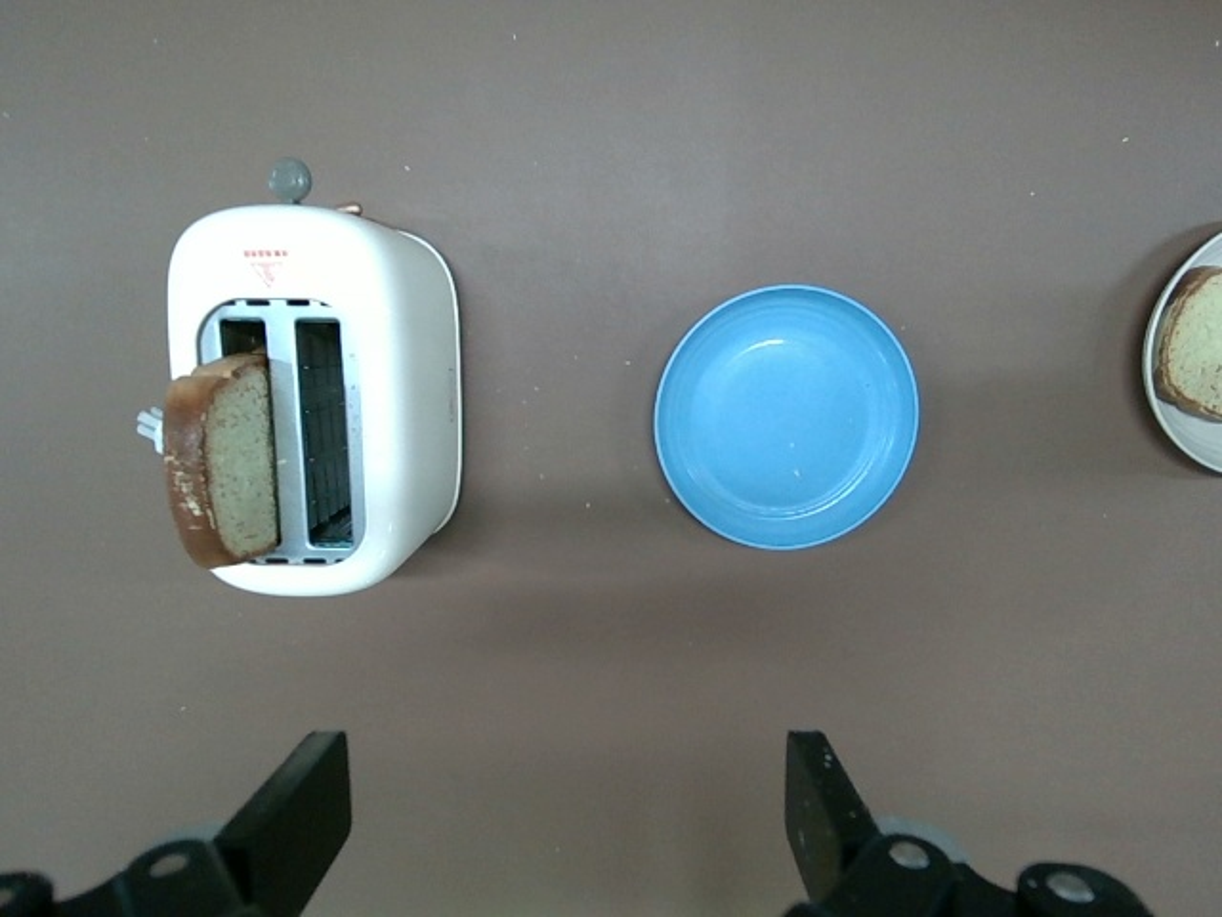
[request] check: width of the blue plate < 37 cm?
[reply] yes
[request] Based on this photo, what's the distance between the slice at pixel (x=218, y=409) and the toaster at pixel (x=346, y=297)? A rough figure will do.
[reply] about 9 cm
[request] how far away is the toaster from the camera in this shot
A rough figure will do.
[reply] about 40 cm
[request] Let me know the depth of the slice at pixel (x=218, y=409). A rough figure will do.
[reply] about 36 cm
